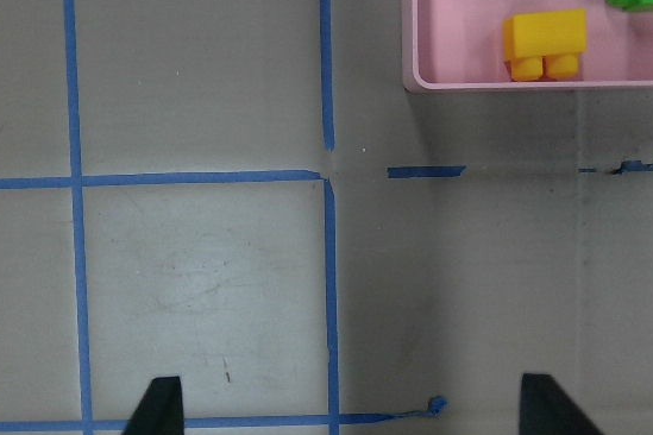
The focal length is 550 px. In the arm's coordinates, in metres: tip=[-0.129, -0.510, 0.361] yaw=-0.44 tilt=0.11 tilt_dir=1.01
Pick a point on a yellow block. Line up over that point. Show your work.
Yellow block: pixel (544, 42)
Spot straight below the gripper: (323, 241)
Offset right in the picture ≈ 0.195 m
Offset up in the picture ≈ 0.175 m
Picture right, in the arm's axes = (cos(yaw), sin(yaw)) = (cos(-0.44), sin(-0.44)) = (0.905, -0.426)
Picture up, in the arm's axes = (-sin(yaw), cos(yaw)) = (0.426, 0.905)
Move = offset right * picture right + offset up * picture up = 0.195 * (0.905, -0.426) + 0.175 * (0.426, 0.905) = (0.251, 0.075) m
Goal = tip + move = (-0.129, -0.510) + (0.251, 0.075) = (0.122, -0.435) m
Length of the move = sqrt(0.251^2 + 0.075^2) = 0.262 m
Lined up before the move (within 0.02 m)? 0.262 >= 0.02, so no
